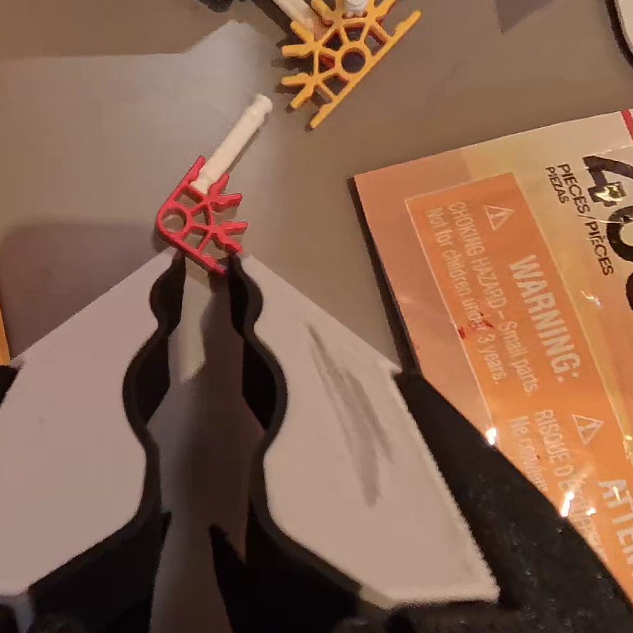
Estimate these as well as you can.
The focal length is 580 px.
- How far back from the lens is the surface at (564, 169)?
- 0.176 m
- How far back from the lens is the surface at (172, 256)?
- 0.125 m
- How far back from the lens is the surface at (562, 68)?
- 0.191 m
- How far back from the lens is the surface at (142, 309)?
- 0.106 m
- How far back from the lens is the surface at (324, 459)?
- 0.081 m
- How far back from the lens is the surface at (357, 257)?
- 0.165 m
